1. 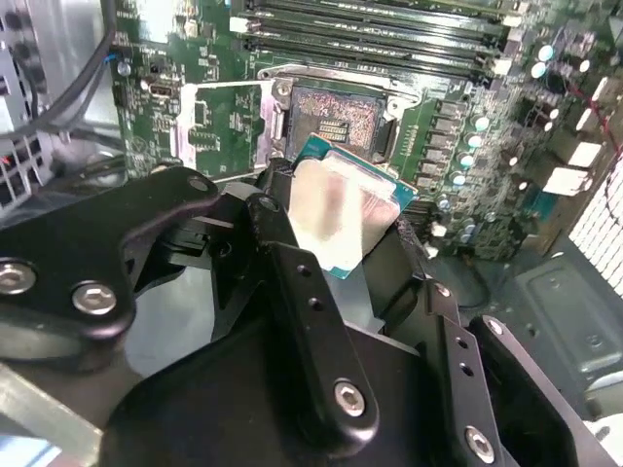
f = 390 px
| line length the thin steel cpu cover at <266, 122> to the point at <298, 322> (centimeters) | 19.4 |
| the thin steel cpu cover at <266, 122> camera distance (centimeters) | 24.3 |
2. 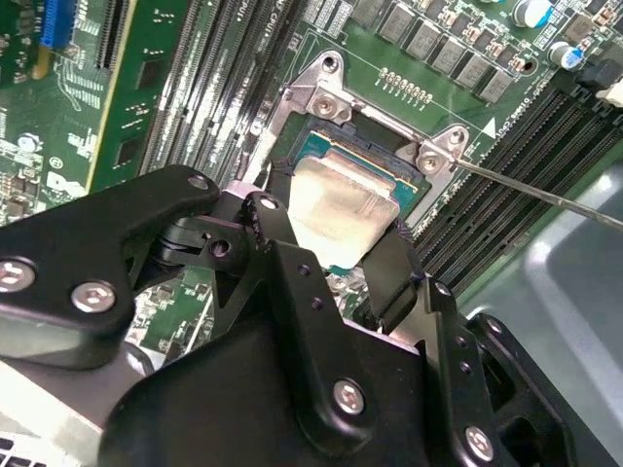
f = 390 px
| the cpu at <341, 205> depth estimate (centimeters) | 14.2 |
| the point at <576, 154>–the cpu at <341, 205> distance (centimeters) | 9.5 |
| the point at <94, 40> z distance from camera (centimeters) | 13.3 |
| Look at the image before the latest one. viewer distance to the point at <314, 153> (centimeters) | 13.4 |
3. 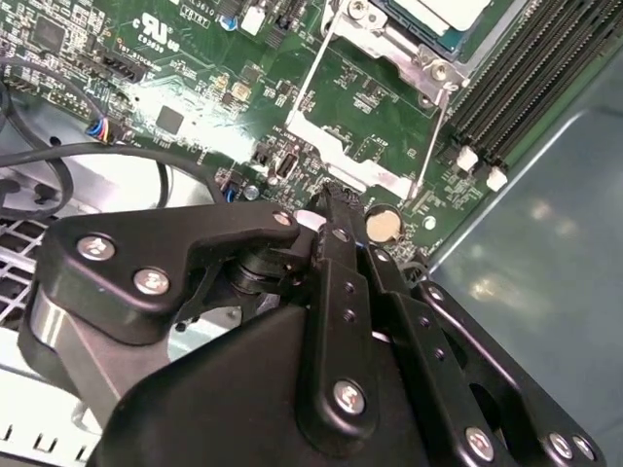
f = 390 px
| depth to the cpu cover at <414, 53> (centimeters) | 16.8 |
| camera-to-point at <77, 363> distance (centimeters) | 6.5 |
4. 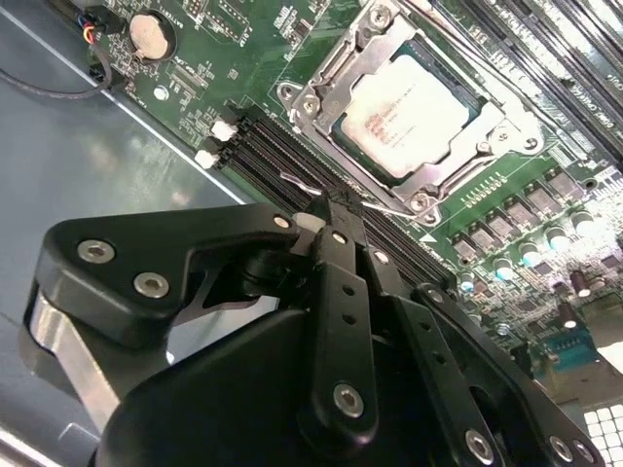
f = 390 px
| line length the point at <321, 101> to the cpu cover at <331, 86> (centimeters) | 0.8 |
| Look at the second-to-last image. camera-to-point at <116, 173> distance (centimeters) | 21.1 |
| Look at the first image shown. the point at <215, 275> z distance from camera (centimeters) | 10.7 |
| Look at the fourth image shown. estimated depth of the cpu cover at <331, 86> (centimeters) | 16.7 |
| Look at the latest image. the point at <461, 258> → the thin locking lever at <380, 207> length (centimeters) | 5.2 |
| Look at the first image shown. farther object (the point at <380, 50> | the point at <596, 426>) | point at <380, 50> |
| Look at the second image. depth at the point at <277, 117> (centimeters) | 14.6 |
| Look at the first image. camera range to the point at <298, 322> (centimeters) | 7.1 |
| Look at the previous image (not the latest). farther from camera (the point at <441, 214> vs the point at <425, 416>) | point at <441, 214> |
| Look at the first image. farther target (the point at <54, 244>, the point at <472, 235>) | point at <472, 235> |
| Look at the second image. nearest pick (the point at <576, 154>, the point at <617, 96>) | point at <617, 96> |
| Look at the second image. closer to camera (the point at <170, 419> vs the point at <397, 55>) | point at <170, 419> |
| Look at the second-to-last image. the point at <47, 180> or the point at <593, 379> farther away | point at <47, 180> |
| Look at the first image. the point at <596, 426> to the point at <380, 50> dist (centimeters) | 22.7 |
